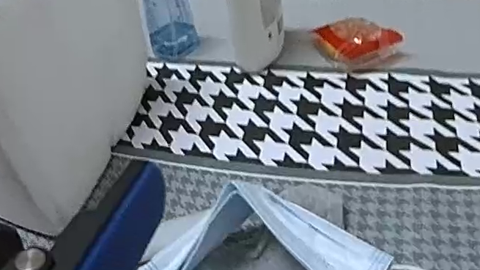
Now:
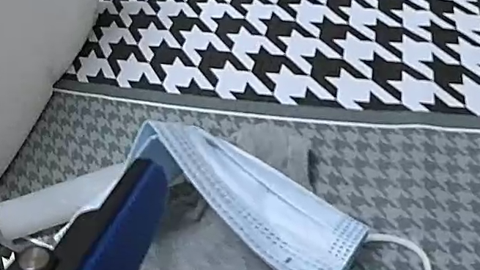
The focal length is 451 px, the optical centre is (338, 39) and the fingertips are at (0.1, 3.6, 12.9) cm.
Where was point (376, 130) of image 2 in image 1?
[392, 188]
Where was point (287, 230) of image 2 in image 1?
[334, 259]
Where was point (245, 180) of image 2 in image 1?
[300, 224]
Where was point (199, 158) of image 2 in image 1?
[267, 209]
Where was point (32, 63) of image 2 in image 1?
[98, 129]
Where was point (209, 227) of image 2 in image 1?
[267, 263]
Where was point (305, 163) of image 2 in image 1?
[340, 213]
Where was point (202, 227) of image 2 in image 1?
[261, 263]
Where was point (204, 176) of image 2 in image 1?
[273, 222]
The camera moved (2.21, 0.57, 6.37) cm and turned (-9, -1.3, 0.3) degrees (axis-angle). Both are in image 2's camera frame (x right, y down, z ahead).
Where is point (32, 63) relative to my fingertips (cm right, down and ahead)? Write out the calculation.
Match in image 1: (98, 129)
Lens distortion: too large to triangulate
Estimated depth ≈ 22.4 cm
Right of the camera ≈ -18.3 cm
Down from the camera ≈ 1.5 cm
From the fingertips = (right, down, depth) - fingertips = (-18.3, 1.5, 22.4) - (0.1, 3.6, 12.9) = (-18.4, -2.1, 9.5) cm
Between the fingers? no
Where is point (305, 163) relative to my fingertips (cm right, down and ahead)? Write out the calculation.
Match in image 1: (340, 213)
Lens distortion: small
Without the rotation = (340, 213) rotated by (9, 1.3, -0.3) degrees = (351, 136)
Shift in x = 351 - 305 = 46 px
Pixels from centre = 351 - 338 = 13 px
Depth = (focal length · move right - pixels from centre · move ahead) / shift = (451 · 2.21 - 13 · 6.37) / 46 = (996.71 - 82.81) / 46 = 913.9 / 46 = 19.9 cm
Right of the camera ≈ -1.5 cm
Down from the camera ≈ 5.7 cm
From the fingertips = (right, down, depth) - fingertips = (-1.5, 5.7, 19.9) - (0.1, 3.6, 12.9) = (-1.6, 2.1, 7.0) cm
Between the fingers? no
